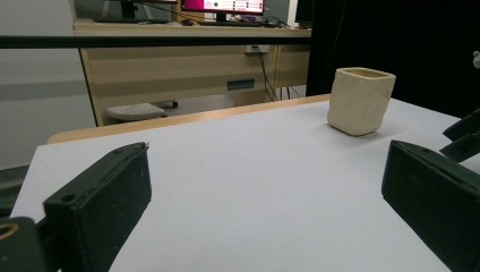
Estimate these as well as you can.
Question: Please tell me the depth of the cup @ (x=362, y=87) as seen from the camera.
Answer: 40.5 centimeters

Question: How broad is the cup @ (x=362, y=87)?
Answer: 10.0 centimeters

